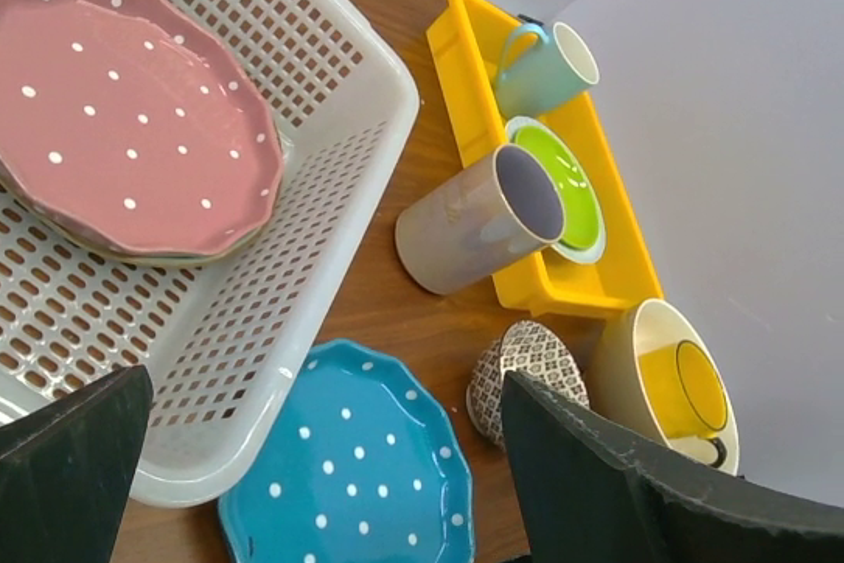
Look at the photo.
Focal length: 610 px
Sliding the pink dotted plate at (117, 115) straight sideways out of the frame, which way is the shorter trip, right or left?
a: right
b: left
b
If a hand at the photo's centre reaches for the pink dotted plate at (117, 115), does it go right or left?
a: right
b: left
b
